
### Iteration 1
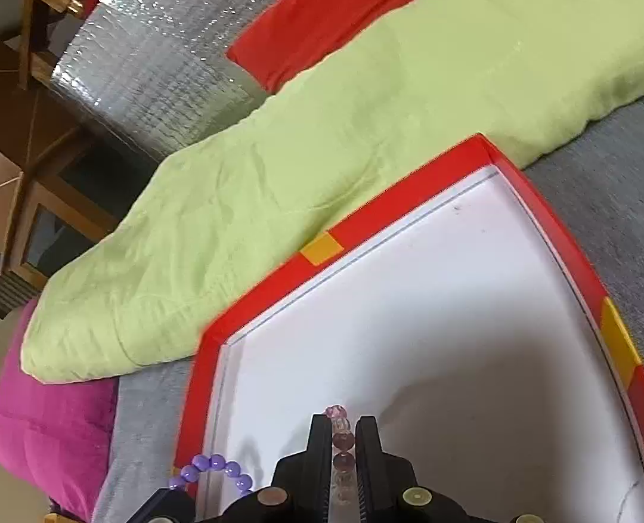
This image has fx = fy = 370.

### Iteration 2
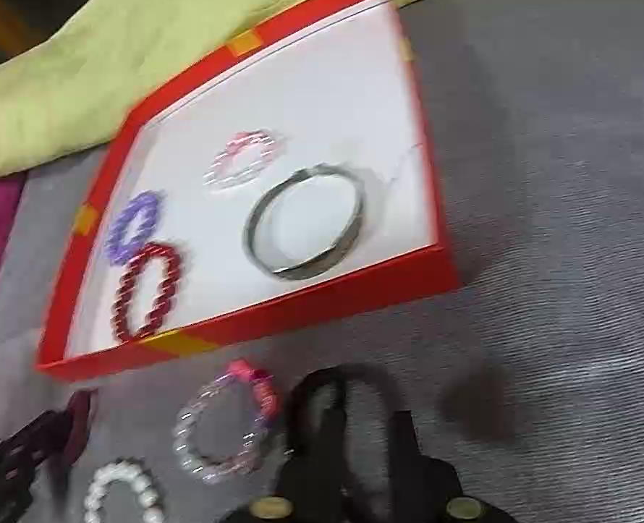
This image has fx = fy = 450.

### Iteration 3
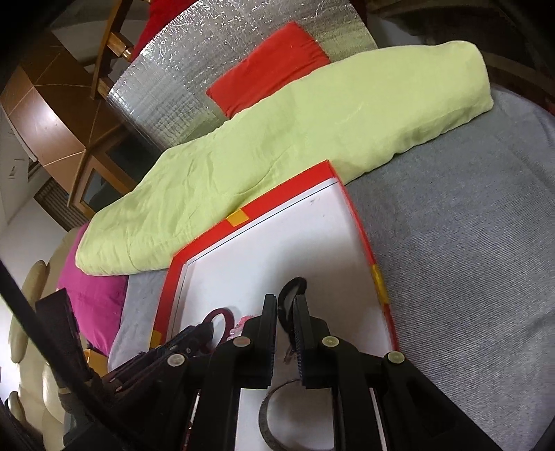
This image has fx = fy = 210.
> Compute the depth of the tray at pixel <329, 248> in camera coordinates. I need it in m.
0.172
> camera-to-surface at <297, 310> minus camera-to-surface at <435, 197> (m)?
-0.039
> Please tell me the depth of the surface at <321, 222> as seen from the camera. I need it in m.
0.193
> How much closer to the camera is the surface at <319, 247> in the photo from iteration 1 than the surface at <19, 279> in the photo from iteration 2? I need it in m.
0.169
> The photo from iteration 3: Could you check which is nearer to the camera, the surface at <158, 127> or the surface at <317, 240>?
surface at <317, 240>
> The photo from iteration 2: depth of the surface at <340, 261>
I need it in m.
0.190
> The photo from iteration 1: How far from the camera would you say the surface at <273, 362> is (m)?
0.242
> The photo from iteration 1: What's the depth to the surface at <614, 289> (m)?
0.115
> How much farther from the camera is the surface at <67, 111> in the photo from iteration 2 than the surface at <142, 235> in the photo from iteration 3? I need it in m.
0.087
